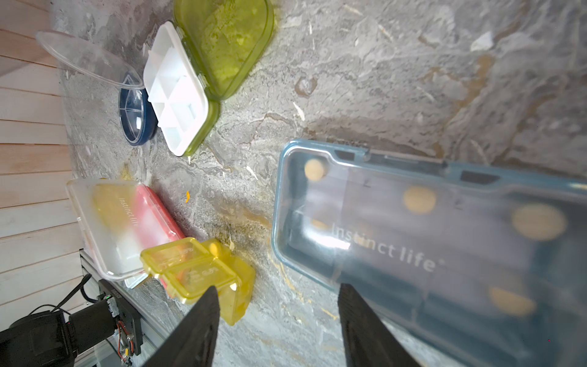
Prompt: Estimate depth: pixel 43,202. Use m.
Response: 0.523 metres.

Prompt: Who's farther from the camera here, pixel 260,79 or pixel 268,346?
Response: Pixel 268,346.

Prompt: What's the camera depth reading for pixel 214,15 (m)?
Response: 0.159 metres.

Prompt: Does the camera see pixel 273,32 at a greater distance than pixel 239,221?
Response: No.

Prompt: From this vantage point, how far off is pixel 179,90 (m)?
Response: 0.165 metres.

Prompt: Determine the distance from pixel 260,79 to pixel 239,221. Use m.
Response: 0.103 metres.

